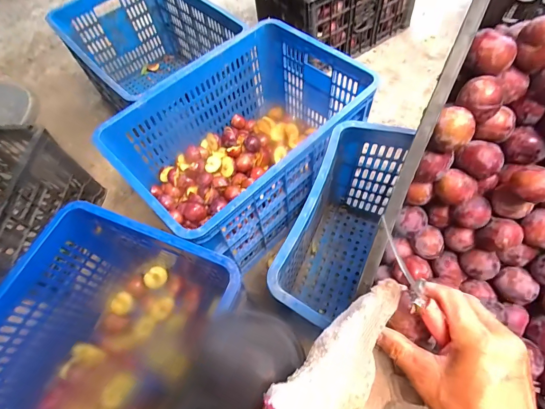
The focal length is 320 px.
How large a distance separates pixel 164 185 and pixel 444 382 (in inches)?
30.61

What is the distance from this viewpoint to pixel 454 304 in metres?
0.27

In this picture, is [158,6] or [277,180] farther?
[158,6]

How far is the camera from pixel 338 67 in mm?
773

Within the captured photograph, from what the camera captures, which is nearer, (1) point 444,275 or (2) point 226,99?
(1) point 444,275

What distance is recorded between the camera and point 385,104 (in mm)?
1072

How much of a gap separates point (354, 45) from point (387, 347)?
116.5cm

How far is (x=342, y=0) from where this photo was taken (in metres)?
1.01

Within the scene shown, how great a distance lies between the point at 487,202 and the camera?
0.45 metres

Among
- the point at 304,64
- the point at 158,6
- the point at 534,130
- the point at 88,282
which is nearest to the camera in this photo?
the point at 534,130

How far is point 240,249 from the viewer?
72.2 cm

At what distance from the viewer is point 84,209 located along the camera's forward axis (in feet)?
1.99

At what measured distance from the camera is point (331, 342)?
26.5 cm

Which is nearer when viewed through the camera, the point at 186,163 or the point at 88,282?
the point at 88,282

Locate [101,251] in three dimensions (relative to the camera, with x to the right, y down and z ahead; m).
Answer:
(-0.370, 0.101, 0.695)

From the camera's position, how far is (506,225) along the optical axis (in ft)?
1.43

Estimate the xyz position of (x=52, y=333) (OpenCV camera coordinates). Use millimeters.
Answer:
(-437, 255, 639)

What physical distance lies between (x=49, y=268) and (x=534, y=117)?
2.618 ft

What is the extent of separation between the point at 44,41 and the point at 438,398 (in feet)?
6.43

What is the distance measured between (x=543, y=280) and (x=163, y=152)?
31.94 inches

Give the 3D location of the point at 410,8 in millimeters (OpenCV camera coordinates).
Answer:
(517, -734, 1209)

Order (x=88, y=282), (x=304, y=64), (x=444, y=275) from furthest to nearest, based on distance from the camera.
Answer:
(x=304, y=64), (x=88, y=282), (x=444, y=275)

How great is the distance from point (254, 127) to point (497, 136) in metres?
0.68
